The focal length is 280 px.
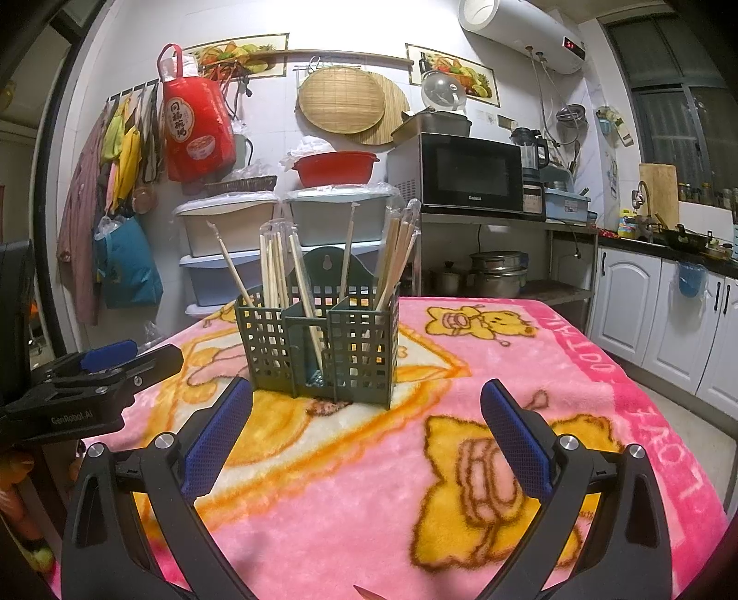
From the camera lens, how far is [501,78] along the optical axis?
1171 millimetres

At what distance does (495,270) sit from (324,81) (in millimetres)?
1096

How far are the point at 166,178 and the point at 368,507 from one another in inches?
51.10

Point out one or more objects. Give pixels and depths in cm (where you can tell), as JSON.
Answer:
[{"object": "holder", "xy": [318, 346], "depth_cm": 29.8}, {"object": "red bag", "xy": [199, 120], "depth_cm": 69.1}, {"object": "water heater", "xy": [521, 33]}, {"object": "microwave", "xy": [461, 175], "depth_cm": 85.0}]

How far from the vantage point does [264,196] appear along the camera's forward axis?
765 millimetres

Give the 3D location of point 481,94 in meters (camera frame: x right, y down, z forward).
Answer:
(0.650, -1.179, 1.177)

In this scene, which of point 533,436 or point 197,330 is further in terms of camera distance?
point 197,330

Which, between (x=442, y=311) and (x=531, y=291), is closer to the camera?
(x=442, y=311)

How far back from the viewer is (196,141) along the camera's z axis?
73.6cm

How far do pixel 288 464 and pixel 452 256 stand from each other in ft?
4.263

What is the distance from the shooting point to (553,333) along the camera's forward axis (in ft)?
1.357

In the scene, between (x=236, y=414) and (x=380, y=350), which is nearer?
(x=236, y=414)

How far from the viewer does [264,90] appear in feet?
3.030

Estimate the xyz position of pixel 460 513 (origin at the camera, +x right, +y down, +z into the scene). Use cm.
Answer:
(6.6, 14.7, 15.0)

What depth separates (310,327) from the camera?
0.956ft

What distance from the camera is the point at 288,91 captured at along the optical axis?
37.48 inches

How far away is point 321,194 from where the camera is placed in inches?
30.49

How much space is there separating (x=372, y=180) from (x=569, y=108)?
1514 millimetres
